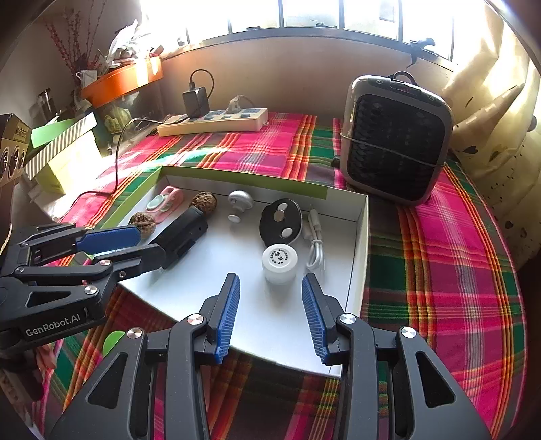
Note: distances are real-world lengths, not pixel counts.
Measured point to point, the point at (181, 197) and the point at (272, 117) are 11.7 in apart.
Comparing the point at (413, 323) with the point at (272, 117), the object at greater depth is the point at (272, 117).
In the real scene, the point at (150, 139) and the point at (413, 323) are separated by 22.7 in, point to point.
